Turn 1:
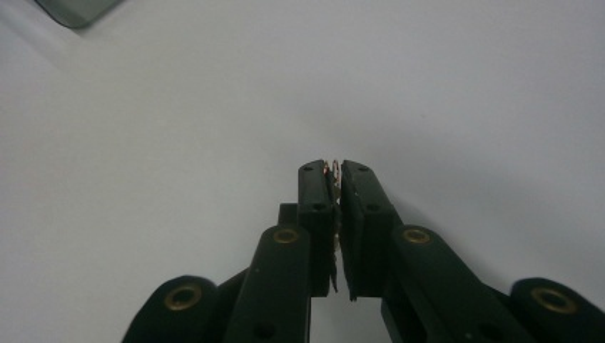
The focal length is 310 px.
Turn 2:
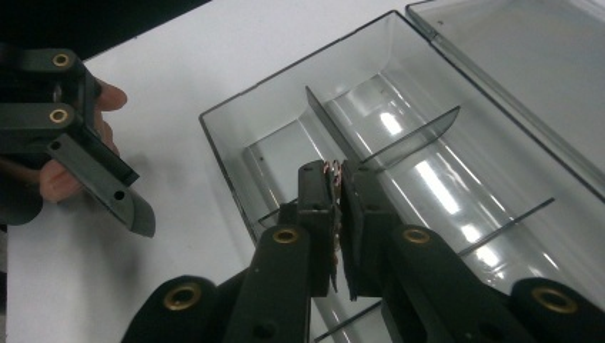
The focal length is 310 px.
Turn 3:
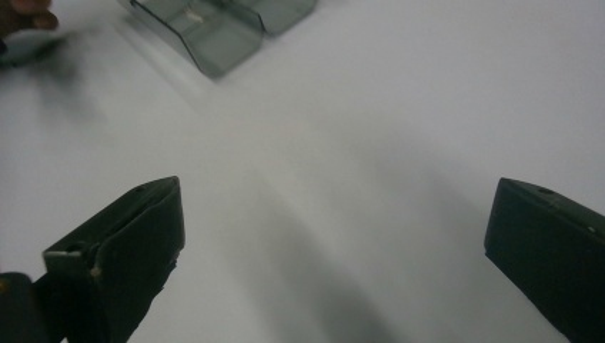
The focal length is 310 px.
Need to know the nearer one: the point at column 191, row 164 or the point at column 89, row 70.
point at column 191, row 164
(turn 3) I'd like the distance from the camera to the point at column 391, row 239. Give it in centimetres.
15.3
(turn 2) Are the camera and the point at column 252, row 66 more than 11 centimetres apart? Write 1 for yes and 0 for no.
1
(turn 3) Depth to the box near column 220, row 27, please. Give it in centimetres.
27.9
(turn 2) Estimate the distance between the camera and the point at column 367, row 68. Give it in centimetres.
19.1
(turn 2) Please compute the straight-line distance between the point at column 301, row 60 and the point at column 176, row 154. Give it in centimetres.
10.7
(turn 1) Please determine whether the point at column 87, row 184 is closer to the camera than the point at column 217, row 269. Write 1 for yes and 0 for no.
0
